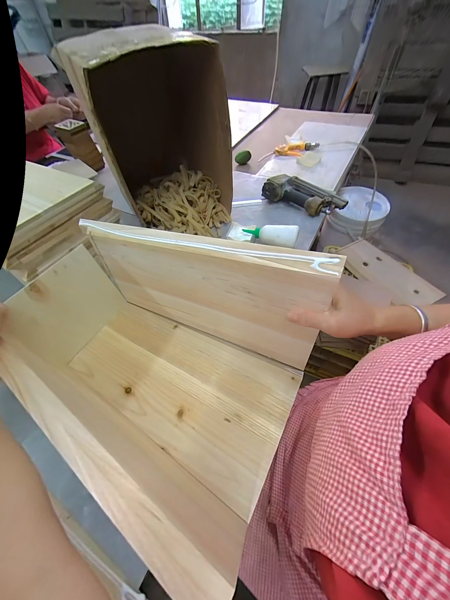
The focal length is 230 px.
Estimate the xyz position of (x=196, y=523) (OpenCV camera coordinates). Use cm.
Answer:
(-3.8, 29.6, 30.0)

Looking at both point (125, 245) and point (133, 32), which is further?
point (133, 32)

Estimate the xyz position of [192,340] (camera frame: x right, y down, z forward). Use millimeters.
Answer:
(-68, 84, 471)

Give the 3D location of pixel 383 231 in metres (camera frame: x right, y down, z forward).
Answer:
(1.102, -0.475, 1.568)

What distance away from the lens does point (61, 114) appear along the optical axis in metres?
0.954

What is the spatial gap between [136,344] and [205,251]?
0.273 meters

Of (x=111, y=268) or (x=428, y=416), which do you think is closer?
(x=428, y=416)

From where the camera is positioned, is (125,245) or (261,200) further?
(261,200)

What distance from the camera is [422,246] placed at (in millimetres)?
1493

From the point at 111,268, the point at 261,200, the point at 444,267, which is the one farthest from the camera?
the point at 444,267

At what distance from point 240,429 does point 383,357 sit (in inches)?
9.98

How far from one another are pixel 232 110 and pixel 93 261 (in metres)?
1.448

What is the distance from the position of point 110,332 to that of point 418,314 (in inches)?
21.65

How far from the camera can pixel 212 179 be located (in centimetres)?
68.7

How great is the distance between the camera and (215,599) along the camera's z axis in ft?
0.424

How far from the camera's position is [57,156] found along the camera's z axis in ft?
3.328

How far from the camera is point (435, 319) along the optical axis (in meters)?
0.310

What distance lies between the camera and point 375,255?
3.504 ft

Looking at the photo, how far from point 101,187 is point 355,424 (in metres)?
0.607

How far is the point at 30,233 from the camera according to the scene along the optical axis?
0.425 meters

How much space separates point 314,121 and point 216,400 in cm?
137.2

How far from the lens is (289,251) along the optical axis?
281 millimetres

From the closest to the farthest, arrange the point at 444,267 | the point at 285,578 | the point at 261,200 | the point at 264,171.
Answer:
the point at 285,578
the point at 261,200
the point at 264,171
the point at 444,267
